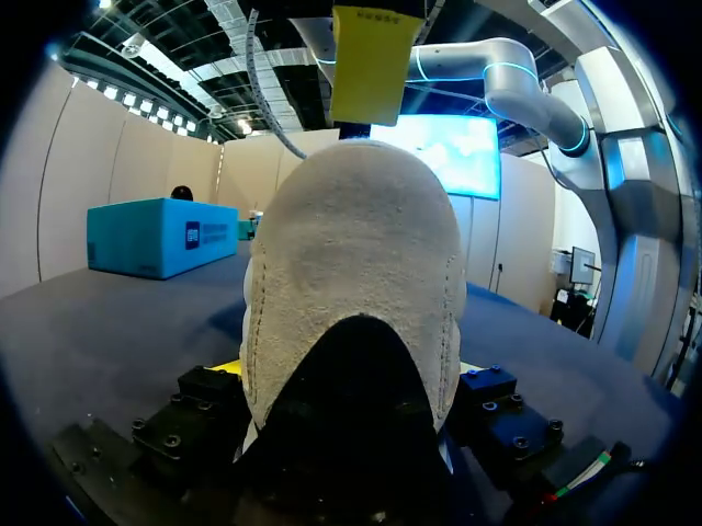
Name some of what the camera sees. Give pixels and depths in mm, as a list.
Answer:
- shoe (351, 330): 60 mm

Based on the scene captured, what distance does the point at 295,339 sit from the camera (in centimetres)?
6.2

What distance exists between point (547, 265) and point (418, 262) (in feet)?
10.013

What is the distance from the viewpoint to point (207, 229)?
18.03 inches

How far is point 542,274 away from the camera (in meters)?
2.041

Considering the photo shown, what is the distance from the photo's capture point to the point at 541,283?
6.760 feet

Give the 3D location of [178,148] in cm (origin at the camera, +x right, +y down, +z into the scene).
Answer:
(-182.0, -128.2, 172.5)

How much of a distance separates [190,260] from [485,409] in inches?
19.80

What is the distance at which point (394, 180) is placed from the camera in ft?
0.214

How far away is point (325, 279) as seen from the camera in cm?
6.6

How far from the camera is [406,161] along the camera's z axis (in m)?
0.066

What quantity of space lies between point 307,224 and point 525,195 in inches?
110.67

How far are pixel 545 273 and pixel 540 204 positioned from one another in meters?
0.819

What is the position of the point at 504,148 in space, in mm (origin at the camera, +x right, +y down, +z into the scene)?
(2587, -2003, 2843)

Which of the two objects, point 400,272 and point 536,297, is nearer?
point 400,272

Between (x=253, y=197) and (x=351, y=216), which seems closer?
(x=351, y=216)

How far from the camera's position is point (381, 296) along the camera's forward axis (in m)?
0.065

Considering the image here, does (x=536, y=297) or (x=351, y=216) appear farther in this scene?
(x=536, y=297)
